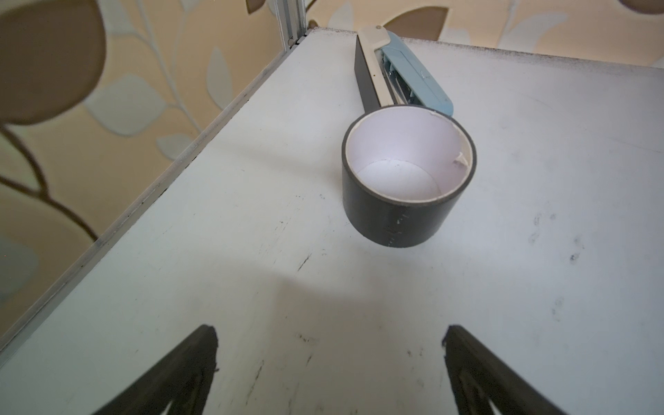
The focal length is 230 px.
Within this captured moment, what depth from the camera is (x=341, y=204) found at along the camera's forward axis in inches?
7.42

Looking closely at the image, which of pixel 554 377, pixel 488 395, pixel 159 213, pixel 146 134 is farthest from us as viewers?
pixel 146 134

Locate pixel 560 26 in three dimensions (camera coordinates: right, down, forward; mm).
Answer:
(290, -216, 295)

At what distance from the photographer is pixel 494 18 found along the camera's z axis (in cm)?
31.4

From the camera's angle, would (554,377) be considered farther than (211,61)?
No

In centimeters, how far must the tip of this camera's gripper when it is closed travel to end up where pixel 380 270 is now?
7.3

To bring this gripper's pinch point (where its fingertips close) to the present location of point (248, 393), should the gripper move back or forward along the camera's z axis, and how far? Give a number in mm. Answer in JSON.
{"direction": "forward", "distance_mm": 33}

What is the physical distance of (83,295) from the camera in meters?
0.161

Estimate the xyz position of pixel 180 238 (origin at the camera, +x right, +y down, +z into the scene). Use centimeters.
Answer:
(-11.8, 2.2, 18.0)

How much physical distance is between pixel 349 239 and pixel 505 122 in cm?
19.8

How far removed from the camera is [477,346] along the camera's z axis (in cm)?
7.9

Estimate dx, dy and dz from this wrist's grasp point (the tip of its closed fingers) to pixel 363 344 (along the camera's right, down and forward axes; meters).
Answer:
(0.019, 0.024, 0.041)

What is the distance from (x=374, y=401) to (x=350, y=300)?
4.9 cm

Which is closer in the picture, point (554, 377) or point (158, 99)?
point (554, 377)

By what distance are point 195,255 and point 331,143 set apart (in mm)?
147

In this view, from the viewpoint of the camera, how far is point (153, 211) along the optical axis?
19.4cm

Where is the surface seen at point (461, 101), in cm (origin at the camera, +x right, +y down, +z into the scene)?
(14.2, -10.9, 25.4)

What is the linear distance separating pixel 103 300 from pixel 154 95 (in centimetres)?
19.4

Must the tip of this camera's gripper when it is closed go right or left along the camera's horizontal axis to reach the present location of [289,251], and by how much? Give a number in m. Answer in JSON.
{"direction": "left", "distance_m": 0.031}

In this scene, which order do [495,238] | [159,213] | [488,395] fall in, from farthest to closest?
[159,213] → [495,238] → [488,395]

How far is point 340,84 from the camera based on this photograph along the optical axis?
0.926 ft

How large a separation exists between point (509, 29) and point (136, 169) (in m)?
0.493

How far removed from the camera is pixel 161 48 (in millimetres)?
240

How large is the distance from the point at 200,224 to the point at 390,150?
0.167m

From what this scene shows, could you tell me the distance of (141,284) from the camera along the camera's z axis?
163 millimetres

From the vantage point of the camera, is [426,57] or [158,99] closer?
[158,99]

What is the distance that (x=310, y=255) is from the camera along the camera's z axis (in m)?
0.167
